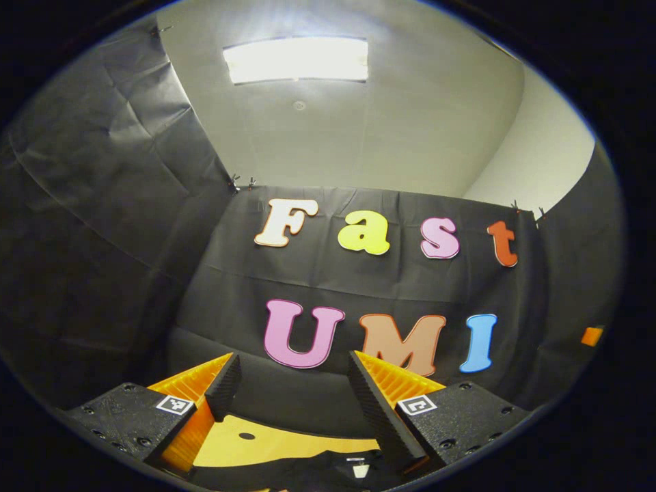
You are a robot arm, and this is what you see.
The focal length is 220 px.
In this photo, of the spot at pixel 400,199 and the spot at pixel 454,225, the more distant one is the spot at pixel 400,199.
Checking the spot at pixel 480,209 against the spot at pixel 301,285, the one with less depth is the spot at pixel 301,285.
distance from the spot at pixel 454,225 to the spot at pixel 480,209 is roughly 34.2 centimetres
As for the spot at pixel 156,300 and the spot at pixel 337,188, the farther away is the spot at pixel 337,188.
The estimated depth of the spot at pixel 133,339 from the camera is 44.7 centimetres.
